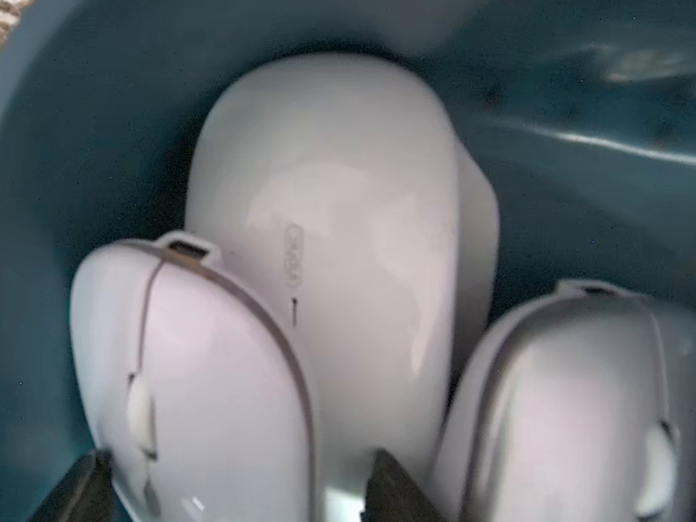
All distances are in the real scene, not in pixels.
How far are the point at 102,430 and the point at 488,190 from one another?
89 millimetres

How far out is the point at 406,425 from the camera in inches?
3.61

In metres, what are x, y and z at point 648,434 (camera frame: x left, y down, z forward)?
(-0.045, 0.025, 0.088)

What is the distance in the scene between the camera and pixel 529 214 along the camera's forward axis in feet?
0.361

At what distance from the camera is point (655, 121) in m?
0.099

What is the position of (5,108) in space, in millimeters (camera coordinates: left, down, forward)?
(46, -19, 52)

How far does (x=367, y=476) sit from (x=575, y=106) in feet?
0.256

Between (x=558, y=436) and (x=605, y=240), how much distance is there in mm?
44

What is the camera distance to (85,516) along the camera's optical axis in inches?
2.74

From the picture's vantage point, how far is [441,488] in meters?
0.090

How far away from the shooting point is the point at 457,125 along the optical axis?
10.6 cm

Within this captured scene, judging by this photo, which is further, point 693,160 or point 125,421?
point 693,160

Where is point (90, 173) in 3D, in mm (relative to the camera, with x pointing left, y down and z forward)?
(47, -15, 74)

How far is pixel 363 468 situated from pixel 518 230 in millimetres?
57

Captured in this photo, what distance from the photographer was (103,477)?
0.078 meters

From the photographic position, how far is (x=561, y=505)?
0.084 meters

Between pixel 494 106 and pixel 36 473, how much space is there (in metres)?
0.120

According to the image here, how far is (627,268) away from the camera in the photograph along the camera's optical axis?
0.365 feet

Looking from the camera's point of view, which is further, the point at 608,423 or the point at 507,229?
the point at 507,229

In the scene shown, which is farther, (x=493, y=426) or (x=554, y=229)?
(x=554, y=229)
